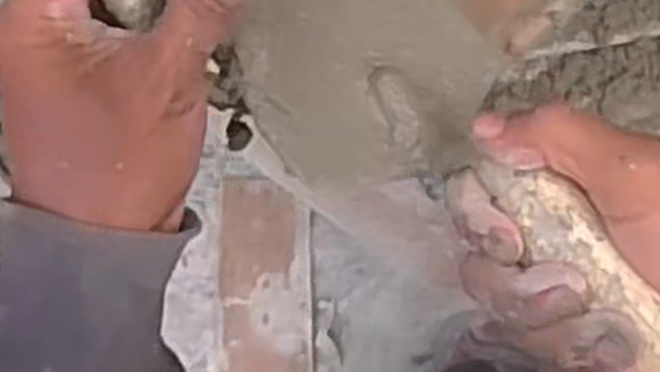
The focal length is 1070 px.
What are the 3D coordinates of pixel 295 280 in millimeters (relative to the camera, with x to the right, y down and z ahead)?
(-40, 113, 1299)

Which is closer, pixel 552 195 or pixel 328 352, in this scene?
pixel 552 195

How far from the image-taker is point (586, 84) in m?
1.23

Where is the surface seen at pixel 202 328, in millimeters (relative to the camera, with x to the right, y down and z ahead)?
(-151, 170, 1317)

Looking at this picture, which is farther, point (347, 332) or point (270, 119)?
point (347, 332)

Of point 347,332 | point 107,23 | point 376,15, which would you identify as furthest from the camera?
point 347,332

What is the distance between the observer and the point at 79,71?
34.0 centimetres

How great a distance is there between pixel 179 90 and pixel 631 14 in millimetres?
948

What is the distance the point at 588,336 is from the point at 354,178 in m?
0.10

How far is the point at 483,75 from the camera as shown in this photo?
0.41 metres

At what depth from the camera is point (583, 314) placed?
32.7 centimetres

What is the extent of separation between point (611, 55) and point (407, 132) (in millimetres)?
891

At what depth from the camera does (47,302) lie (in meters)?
0.35

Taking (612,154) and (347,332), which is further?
(347,332)

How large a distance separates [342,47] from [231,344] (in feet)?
3.12

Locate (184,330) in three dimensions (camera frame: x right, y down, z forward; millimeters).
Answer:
(-171, 172, 1319)

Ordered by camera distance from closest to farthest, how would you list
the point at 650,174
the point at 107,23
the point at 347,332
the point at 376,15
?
the point at 650,174 < the point at 107,23 < the point at 376,15 < the point at 347,332

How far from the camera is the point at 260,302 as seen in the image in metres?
1.30

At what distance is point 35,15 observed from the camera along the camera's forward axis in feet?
1.10

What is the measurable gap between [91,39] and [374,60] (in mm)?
102

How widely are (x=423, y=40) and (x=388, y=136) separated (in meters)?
0.04

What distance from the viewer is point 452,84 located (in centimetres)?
39.9

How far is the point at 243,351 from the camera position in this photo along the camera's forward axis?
4.269ft
